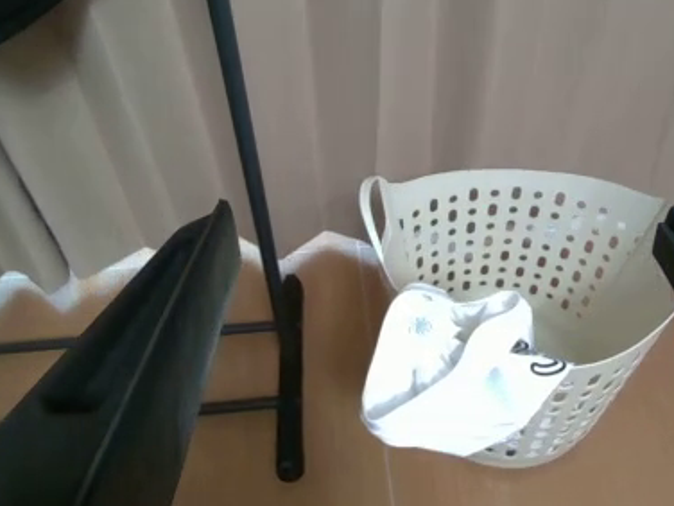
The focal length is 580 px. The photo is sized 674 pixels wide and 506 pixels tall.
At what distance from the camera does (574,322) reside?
99.6cm

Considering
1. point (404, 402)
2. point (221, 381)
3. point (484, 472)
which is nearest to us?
point (404, 402)

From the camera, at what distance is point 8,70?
90.3 cm

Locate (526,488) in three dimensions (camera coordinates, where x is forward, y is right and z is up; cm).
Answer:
(85.9, 28.7, -35.8)

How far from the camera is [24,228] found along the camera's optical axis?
1085 millimetres

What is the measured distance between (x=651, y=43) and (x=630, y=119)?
15.1 centimetres

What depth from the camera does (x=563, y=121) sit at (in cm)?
104.5

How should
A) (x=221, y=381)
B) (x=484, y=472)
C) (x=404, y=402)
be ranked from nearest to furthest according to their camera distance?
(x=404, y=402)
(x=484, y=472)
(x=221, y=381)

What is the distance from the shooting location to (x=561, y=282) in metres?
0.995

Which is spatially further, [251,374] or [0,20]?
[251,374]

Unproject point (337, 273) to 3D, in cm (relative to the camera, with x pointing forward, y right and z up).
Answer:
(121.9, 0.5, -4.2)

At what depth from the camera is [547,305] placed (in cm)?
103.4

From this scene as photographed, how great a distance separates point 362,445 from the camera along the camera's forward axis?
93.2 cm

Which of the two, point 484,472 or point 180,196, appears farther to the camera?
point 180,196

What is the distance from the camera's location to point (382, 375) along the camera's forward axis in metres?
0.658

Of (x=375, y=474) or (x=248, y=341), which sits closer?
(x=375, y=474)

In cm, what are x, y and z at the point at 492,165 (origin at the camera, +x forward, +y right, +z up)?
(109.9, 29.8, 16.8)

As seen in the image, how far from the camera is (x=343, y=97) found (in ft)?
3.304

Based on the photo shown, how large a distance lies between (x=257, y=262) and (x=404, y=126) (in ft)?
1.396

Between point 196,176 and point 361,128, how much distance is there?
31.5cm

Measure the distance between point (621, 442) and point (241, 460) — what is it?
607mm

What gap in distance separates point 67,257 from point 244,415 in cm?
46.7

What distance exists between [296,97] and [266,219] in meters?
0.288
